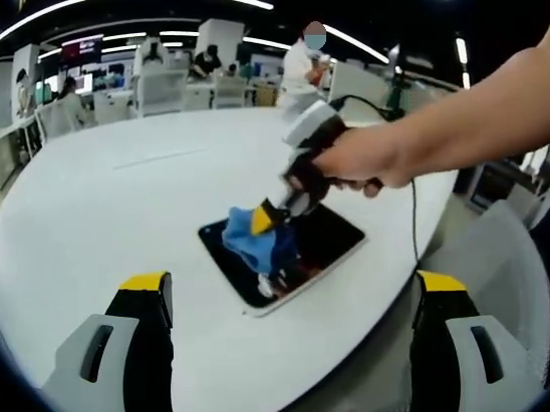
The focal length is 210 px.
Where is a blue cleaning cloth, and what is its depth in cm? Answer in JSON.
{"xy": [269, 251], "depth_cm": 24.9}
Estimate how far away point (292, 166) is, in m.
0.223
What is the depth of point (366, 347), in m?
0.169
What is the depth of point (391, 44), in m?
4.213
